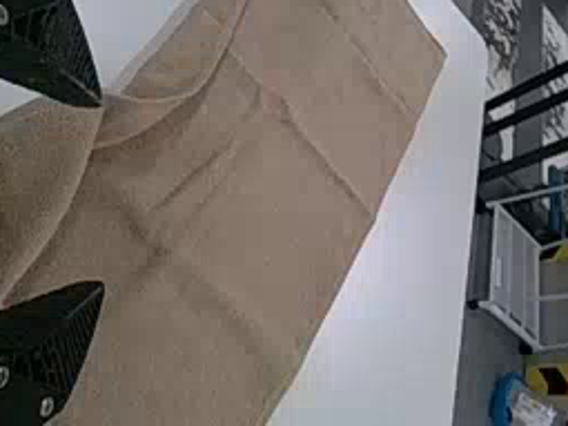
| pixel [284, 228] depth | 452 millimeters |
| depth to pixel [257, 143] | 462 millimeters |
| Euclidean pixel [174, 72]–pixel [34, 226] | 189 millimeters |
| pixel [163, 375] depth estimate | 343 millimeters |
| pixel [341, 99] depth beyond pixel [34, 226] | 257 millimeters |
| camera-to-pixel [448, 324] distance | 567 millimeters |
